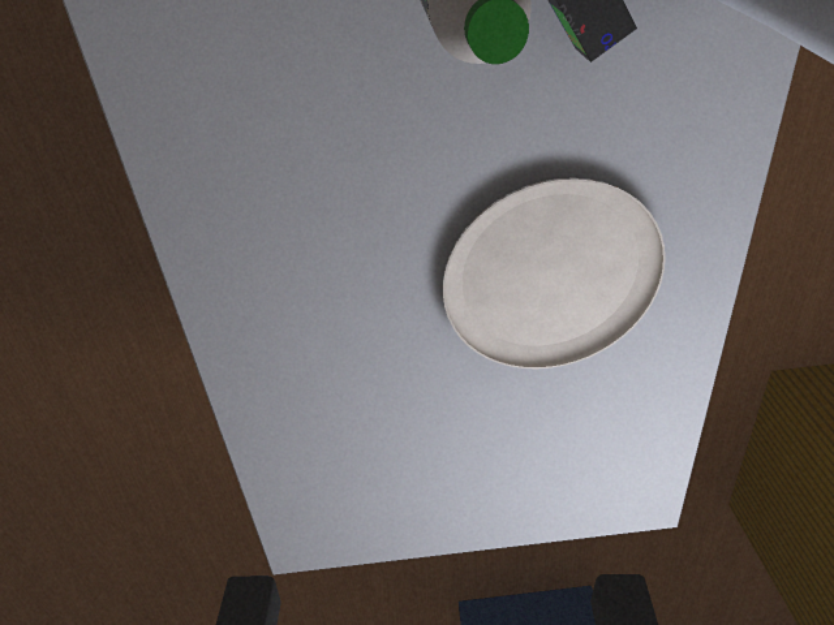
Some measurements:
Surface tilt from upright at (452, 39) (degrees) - 24 deg
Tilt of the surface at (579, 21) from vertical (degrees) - 89 deg
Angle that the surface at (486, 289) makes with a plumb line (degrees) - 90 deg
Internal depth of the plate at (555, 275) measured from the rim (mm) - 13 mm
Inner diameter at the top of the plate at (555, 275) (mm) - 200 mm
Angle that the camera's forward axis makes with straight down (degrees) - 36 deg
